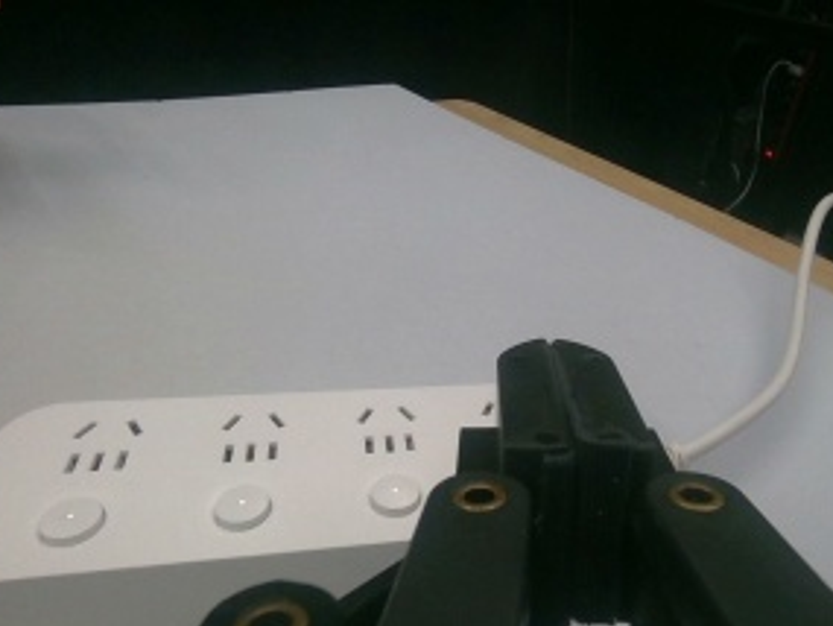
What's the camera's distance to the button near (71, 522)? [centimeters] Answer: approximately 16cm
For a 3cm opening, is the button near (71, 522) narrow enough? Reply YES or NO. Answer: YES
